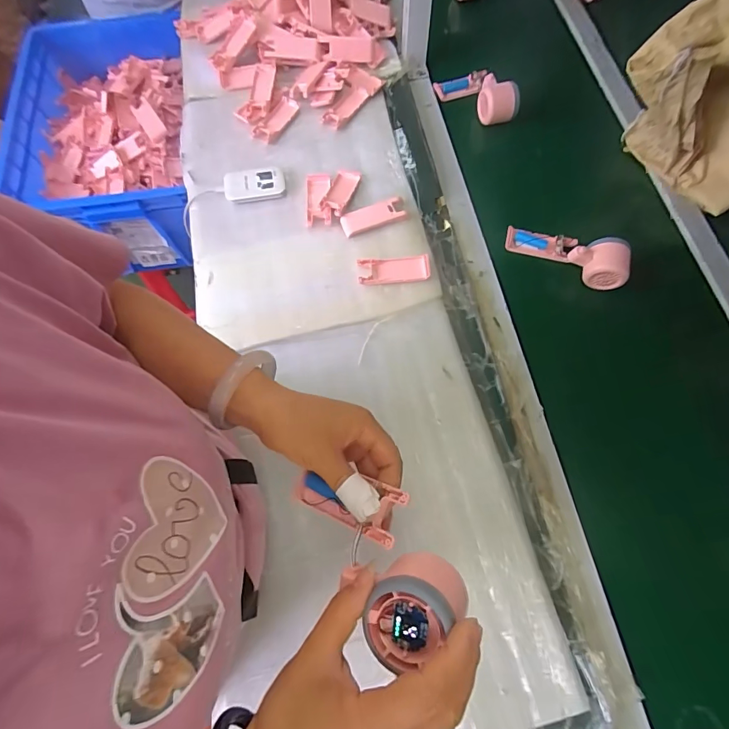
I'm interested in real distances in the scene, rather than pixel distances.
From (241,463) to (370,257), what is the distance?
1.150ft

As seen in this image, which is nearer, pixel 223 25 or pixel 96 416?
pixel 96 416

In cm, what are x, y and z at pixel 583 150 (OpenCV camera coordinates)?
(38.5, -37.6, 74.2)

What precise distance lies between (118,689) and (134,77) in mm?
1152

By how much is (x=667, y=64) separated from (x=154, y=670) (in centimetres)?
78.1

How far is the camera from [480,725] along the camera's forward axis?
0.427 meters

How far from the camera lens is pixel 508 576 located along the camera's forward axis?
477 millimetres

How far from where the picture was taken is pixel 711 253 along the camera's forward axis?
646 mm

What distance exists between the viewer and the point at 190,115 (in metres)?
0.754

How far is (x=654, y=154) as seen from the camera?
0.695 meters

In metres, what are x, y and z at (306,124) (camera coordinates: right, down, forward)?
(-0.101, -0.423, 0.743)

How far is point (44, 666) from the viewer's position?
18.7 cm

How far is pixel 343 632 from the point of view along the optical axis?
0.256 meters

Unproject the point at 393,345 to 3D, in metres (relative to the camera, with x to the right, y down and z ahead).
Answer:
(0.041, -0.027, 0.591)

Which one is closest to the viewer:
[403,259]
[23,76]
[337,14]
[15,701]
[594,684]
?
[15,701]

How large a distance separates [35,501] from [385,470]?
0.213 metres

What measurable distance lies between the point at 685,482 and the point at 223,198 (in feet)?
2.736

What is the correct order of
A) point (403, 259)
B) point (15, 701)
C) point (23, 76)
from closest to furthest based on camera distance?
point (15, 701)
point (403, 259)
point (23, 76)

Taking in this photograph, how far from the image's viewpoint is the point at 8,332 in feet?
0.656

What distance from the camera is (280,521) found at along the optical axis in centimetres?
51.9

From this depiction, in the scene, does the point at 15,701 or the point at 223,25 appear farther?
the point at 223,25

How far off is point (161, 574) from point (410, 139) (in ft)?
2.380
